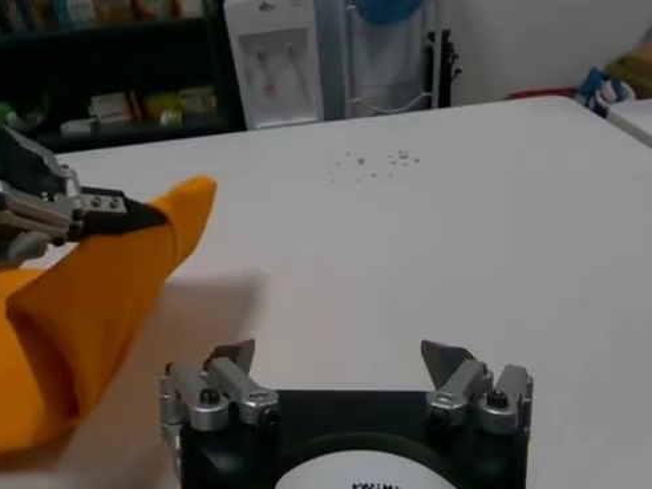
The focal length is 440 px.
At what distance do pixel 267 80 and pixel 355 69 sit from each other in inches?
18.87

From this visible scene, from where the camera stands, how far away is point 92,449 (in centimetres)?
26.7

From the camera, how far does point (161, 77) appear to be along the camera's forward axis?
6.043 ft

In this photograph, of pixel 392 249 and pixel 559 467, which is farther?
pixel 392 249

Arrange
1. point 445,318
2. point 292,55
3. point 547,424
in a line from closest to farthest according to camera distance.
1. point 547,424
2. point 445,318
3. point 292,55

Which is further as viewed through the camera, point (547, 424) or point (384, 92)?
point (384, 92)

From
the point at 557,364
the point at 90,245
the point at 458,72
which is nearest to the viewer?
the point at 90,245

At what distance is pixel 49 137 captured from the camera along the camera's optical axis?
1.754 meters

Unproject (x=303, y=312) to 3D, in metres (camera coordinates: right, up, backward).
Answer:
(-0.018, -0.054, -0.347)

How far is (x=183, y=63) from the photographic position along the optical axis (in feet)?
5.959

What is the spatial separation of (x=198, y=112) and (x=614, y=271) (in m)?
1.739

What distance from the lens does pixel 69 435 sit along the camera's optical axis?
0.276m

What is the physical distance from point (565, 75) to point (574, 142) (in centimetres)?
167.7

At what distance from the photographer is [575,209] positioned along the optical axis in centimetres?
43.1

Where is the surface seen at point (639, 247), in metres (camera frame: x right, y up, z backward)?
(0.267, -0.003, -0.377)

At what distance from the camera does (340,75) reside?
187.6cm

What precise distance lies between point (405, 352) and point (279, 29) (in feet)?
4.585

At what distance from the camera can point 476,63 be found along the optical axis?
1885mm

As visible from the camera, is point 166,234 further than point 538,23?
No

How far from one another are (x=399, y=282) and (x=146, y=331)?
0.208 m

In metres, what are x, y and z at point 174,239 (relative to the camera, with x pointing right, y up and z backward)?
(-0.106, 0.003, -0.305)

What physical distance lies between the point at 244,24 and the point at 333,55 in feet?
1.648

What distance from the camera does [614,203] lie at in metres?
0.431
